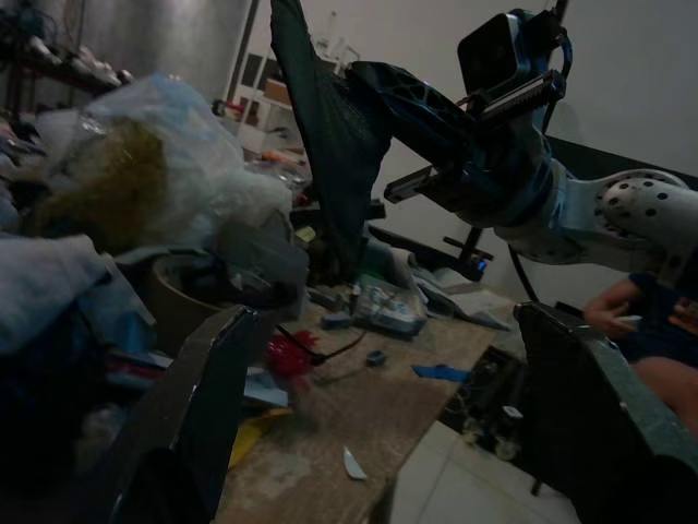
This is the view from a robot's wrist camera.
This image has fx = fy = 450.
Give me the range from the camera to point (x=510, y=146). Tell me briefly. About 24.1 cm.
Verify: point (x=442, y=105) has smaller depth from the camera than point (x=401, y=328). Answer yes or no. yes
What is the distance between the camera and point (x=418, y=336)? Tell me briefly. It's 44.9 cm away.
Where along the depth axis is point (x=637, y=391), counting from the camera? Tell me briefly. Close to 7.2 cm.
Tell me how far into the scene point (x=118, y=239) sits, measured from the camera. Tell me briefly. I'd say 30.4 cm.
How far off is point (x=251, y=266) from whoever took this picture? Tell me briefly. Roughly 32.8 cm from the viewpoint.
